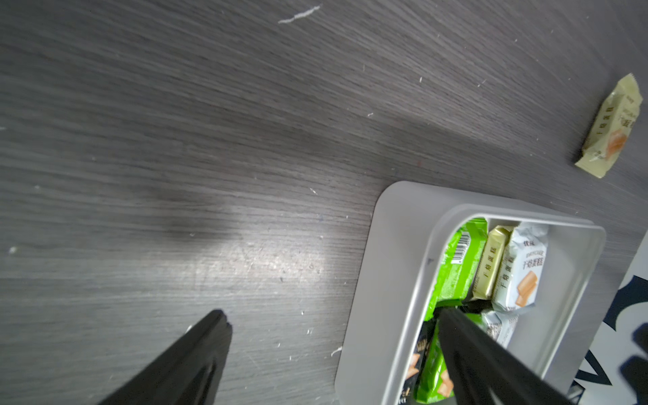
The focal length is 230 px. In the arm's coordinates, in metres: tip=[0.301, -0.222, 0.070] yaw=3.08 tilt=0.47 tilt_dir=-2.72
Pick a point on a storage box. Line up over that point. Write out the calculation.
Storage box: at (419, 213)
Where the gripper would land: (291, 260)
Gap right in the picture: about 0.065 m
Gap up in the picture: about 0.032 m
Picture right, in the arm's axes = (cos(yaw), sin(yaw)) = (cos(3.08), sin(3.08)) = (-0.998, 0.062)
Picture up, in the arm's axes = (-sin(yaw), cos(yaw)) = (-0.062, -0.998)
Move = gap right * picture right + gap up * picture up = 0.065 * (-0.998, 0.062) + 0.032 * (-0.062, -0.998) = (-0.067, -0.028) m
Goal = tip + move = (0.301, -0.222) + (-0.067, -0.028) = (0.234, -0.250) m
Distance to move = sqrt((-0.067)^2 + (-0.028)^2) = 0.073 m
Lined up already (within 0.02 m)? 0.073 >= 0.02, so no
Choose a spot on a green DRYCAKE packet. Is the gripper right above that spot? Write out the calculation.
Green DRYCAKE packet: at (464, 249)
Where the gripper would land: (291, 260)
Gap right in the picture: about 0.132 m
Gap up in the picture: about -0.009 m (measured in the arm's xy plane; from this camera angle, the point appears above the landing spot)
Picture right, in the arm's axes = (cos(yaw), sin(yaw)) = (cos(3.08), sin(3.08)) = (-0.998, 0.062)
Picture up, in the arm's axes = (-sin(yaw), cos(yaw)) = (-0.062, -0.998)
Move = gap right * picture right + gap up * picture up = 0.132 * (-0.998, 0.062) + (-0.009) * (-0.062, -0.998) = (-0.131, 0.017) m
Goal = tip + move = (0.301, -0.222) + (-0.131, 0.017) = (0.170, -0.205) m
Distance to move = sqrt((-0.131)^2 + 0.017^2) = 0.132 m
Lined up (within 0.02 m)? 0.132 >= 0.02, so no
